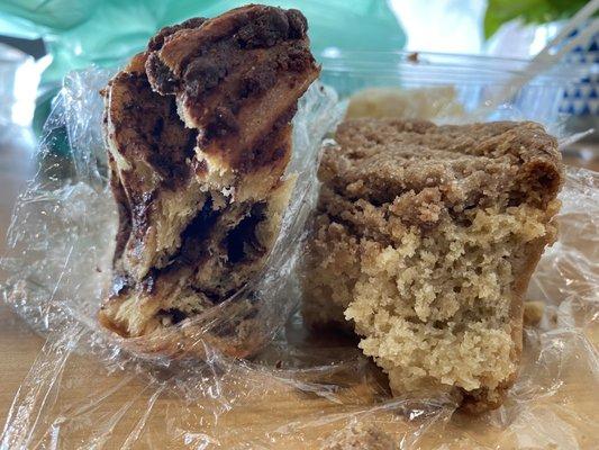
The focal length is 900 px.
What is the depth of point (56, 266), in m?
0.295
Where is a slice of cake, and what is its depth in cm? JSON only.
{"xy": [434, 248], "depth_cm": 25.1}
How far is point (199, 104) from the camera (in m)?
0.238
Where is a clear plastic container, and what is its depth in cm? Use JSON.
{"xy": [457, 78], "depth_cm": 44.1}
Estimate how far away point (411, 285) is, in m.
0.252
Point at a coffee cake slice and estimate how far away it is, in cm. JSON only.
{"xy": [200, 167], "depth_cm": 24.3}
